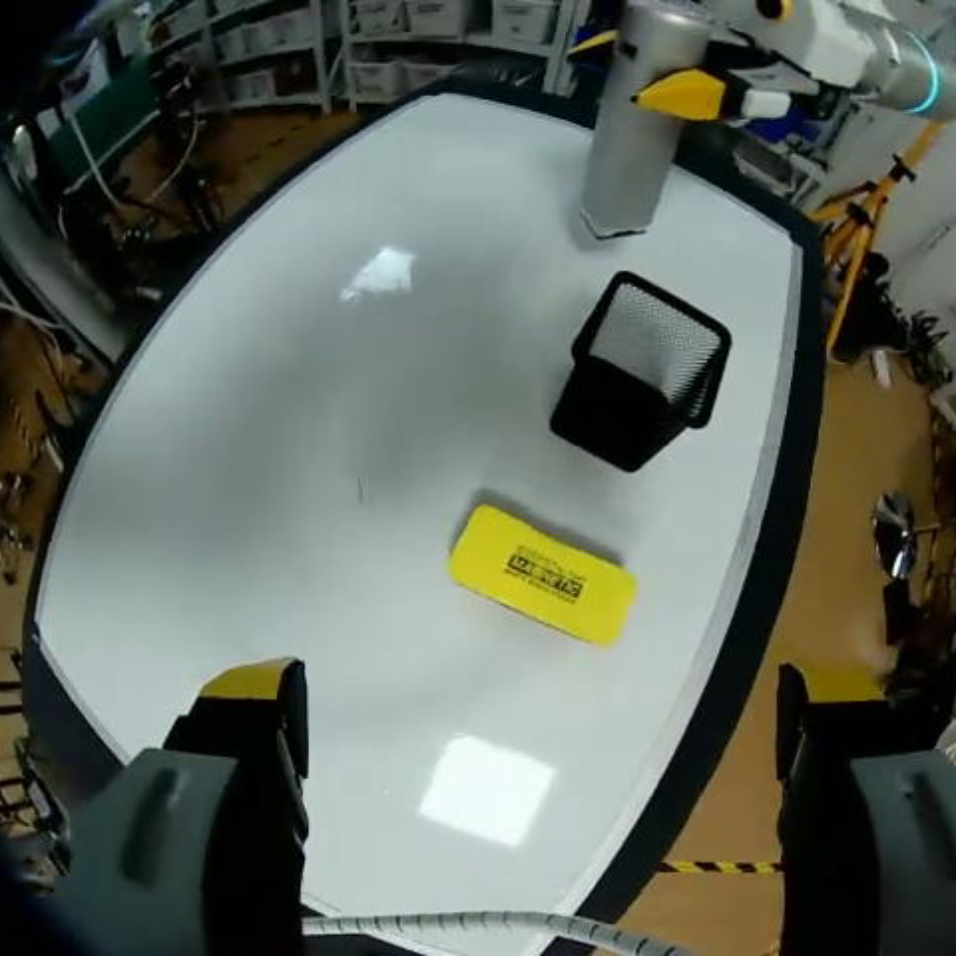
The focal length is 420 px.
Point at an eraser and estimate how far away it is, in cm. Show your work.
Pixel: (542, 570)
Opposite edges: (458, 536), (625, 617)
Apparent span = sqrt((625 - 458)^2 + (617 - 536)^2) = 186 px
Actual span: about 11.0 cm
Distance from the camera = focal length * actual span / apparent span = 420 * 11.0 / 186 = 24.8 cm
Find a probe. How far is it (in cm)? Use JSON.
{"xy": [630, 140], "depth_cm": 18.5}
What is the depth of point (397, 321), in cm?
29.9
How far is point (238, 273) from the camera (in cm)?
29.0
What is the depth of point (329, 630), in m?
0.239
